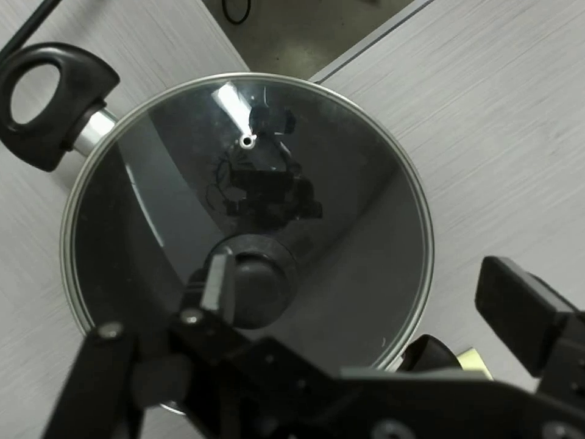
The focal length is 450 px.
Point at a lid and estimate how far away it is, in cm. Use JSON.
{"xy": [248, 166], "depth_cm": 26.9}
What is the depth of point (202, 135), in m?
0.27
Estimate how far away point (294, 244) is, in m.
0.28
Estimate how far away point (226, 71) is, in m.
0.36
